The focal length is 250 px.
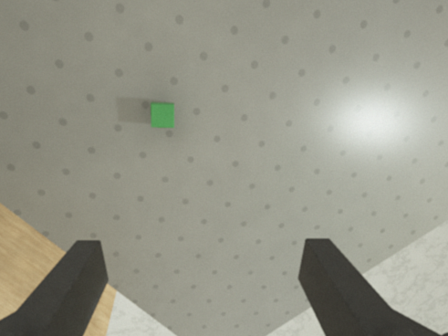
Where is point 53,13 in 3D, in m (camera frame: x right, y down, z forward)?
(-0.138, -0.124, 0.195)

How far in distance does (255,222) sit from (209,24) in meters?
0.215

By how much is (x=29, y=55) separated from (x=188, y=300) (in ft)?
1.052

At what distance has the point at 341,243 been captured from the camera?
344 millimetres

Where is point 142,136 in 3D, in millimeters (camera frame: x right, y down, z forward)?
(-81, -31, 241)

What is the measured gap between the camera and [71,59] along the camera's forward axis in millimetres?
207

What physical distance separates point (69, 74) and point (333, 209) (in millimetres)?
324

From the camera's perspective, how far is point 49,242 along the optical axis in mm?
644

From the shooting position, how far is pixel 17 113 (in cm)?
20.9

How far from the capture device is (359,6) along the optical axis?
25.0 cm

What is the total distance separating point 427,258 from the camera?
172.6cm

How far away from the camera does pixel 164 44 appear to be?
8.70 inches

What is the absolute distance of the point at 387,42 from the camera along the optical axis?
267mm

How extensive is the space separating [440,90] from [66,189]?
41.5 centimetres

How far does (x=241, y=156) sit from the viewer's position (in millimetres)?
271

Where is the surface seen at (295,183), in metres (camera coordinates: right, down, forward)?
(0.083, 0.020, 0.297)

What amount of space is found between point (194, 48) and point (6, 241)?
64.7cm

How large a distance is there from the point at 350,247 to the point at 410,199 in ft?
0.314
